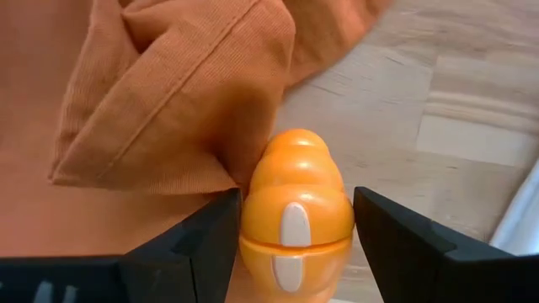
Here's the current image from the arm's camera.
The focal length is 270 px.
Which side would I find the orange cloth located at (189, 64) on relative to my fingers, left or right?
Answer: left
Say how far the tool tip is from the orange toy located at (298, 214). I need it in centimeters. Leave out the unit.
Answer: 2.3
